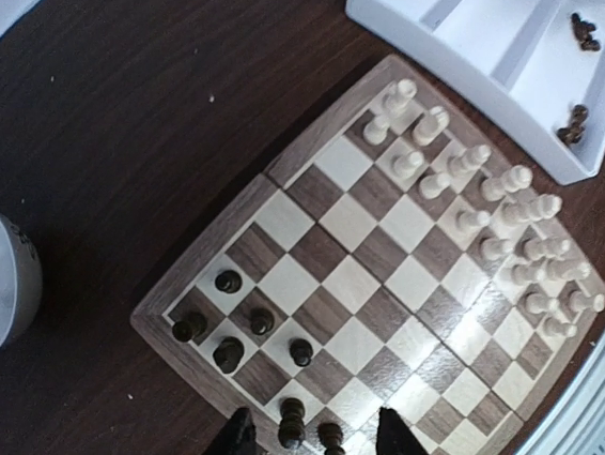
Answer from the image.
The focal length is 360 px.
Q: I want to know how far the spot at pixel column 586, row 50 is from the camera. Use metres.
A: 0.293 m
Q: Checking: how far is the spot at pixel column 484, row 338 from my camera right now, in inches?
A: 9.2 in
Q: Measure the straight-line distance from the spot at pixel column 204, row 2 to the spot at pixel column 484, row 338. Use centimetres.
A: 37.8 cm
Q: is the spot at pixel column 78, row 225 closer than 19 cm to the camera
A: no
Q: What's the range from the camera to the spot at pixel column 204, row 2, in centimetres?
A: 29.0 cm
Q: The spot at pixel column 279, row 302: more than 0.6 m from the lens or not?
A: no
